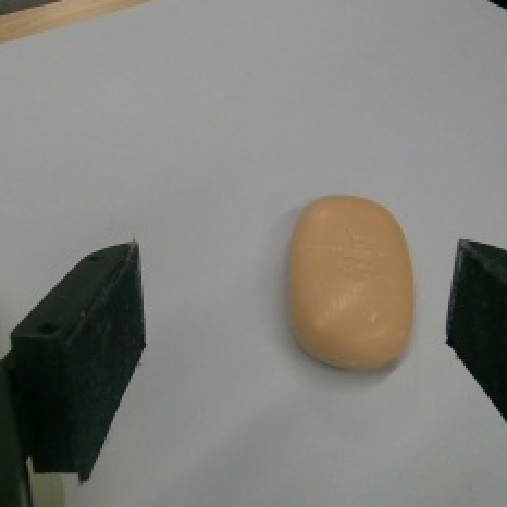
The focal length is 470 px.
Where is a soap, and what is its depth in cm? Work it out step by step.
Position in the image: (351, 281)
Opposite edges: (288, 282), (412, 282)
Apparent size = 412 − 288 = 124 px
Actual size ≈ 5.5 cm
Distance from the camera = focal length × actual size ÷ apparent size = 470 × 5.5 ÷ 124 = 20.8 cm
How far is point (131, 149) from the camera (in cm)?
27.8
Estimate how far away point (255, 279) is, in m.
0.228
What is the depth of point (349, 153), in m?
0.290
